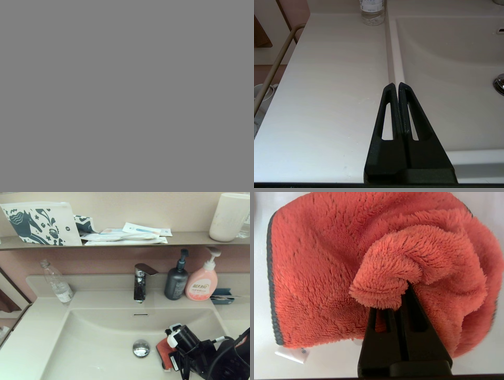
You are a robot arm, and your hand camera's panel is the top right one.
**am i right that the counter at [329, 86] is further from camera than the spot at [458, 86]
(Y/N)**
N

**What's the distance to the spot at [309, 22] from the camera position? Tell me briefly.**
About 48.2 centimetres.

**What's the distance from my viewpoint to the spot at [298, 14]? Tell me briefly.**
53.7 centimetres or so.

